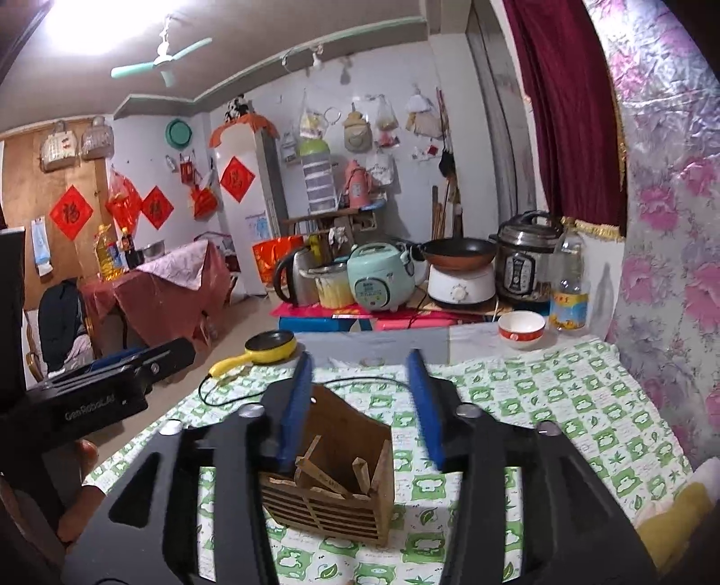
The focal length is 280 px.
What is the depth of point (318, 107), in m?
2.141
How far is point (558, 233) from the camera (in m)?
0.678
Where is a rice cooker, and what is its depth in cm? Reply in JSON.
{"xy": [381, 271], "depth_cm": 84.8}
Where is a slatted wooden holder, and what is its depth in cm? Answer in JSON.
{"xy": [338, 433], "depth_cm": 24.0}
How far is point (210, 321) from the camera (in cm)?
189.6
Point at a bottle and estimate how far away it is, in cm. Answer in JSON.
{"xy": [568, 305], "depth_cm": 52.8}
